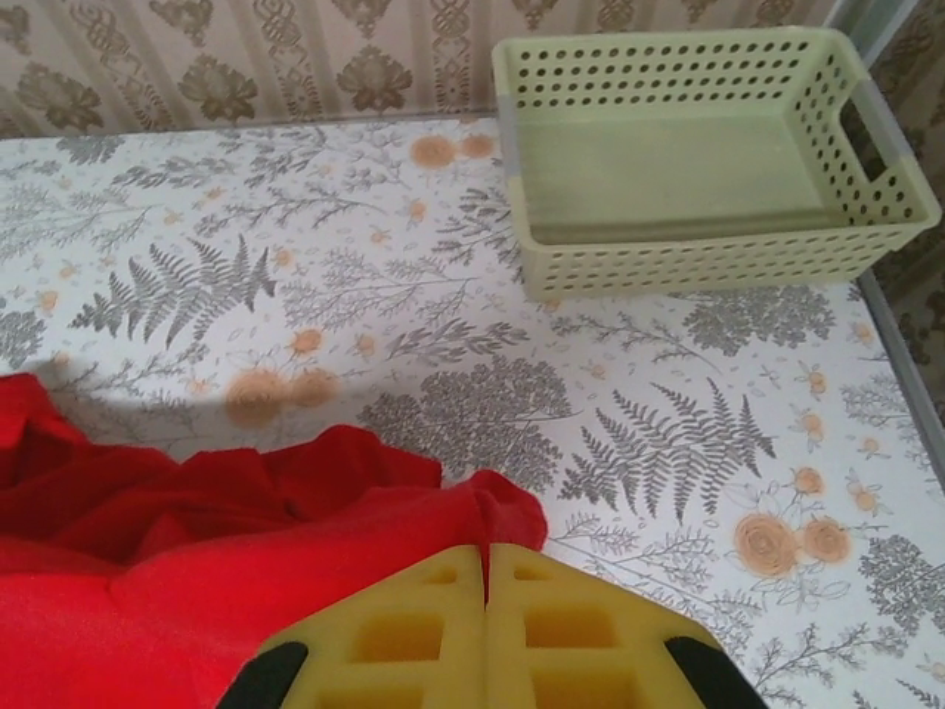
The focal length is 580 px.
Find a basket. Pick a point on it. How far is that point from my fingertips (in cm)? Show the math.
Where the fingertips would meet: pixel (484, 573), depth ≈ 9.3 cm
Basket: pixel (687, 161), depth ≈ 50.9 cm
Forward = object depth - fingertip depth = 50.9 - 9.3 = 41.6 cm
Right of the fingertips ≈ 18.6 cm
Down from the fingertips ≈ -20.6 cm
Distance = √(forward² + right² + down²) = √(41.6² + 18.6² + (-20.6)²) = 50.0 cm
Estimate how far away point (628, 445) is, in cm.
40.4
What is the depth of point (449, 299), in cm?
45.3
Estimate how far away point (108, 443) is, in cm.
39.9
